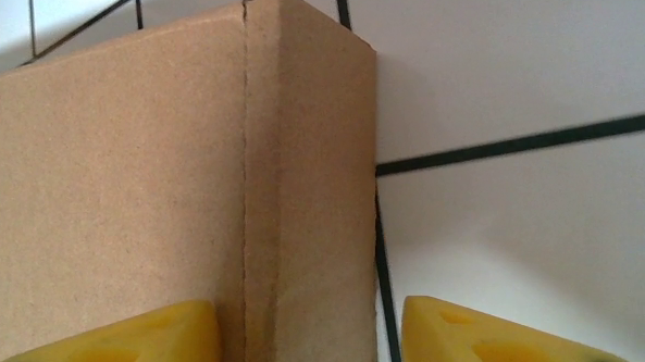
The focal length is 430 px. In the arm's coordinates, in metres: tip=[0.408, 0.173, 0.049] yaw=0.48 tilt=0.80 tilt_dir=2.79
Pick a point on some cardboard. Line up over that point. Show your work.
Cardboard: at (140, 173)
Spot straight below the gripper: (306, 320)
Gap right in the picture ≈ -0.040 m
Gap up in the picture ≈ 0.033 m
Picture right, in the arm's axes = (cos(yaw), sin(yaw)) = (cos(0.48), sin(0.48)) = (0.887, 0.462)
Picture up, in the arm's axes = (-sin(yaw), cos(yaw)) = (-0.462, 0.887)
Move = gap right * picture right + gap up * picture up = -0.040 * (0.887, 0.462) + 0.033 * (-0.462, 0.887) = (-0.051, 0.011) m
Goal = tip + move = (0.408, 0.173) + (-0.051, 0.011) = (0.357, 0.184) m
Distance to move = sqrt((-0.051)^2 + 0.011^2) = 0.052 m
Lined up before the move (within 0.02 m)? 0.052 >= 0.02, so no
